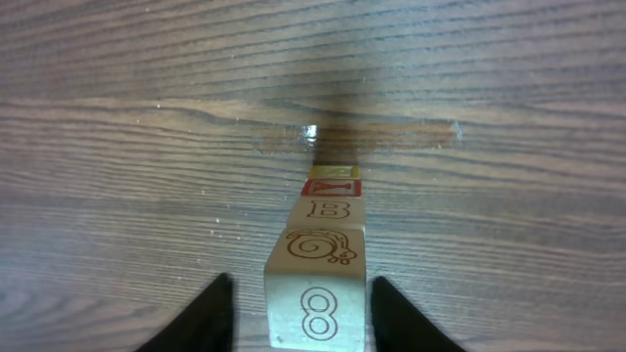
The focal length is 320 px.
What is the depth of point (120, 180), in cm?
23.2
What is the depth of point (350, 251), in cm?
9.9
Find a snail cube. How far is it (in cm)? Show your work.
Location: (316, 262)
Edges: (265, 289), (365, 289)
Size in pixels = 365 - 265 = 100 px
True size: about 2.9 cm
Distance = focal length * true size / size in pixels = 320 * 2.9 / 100 = 9.3 cm
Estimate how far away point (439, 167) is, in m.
0.198
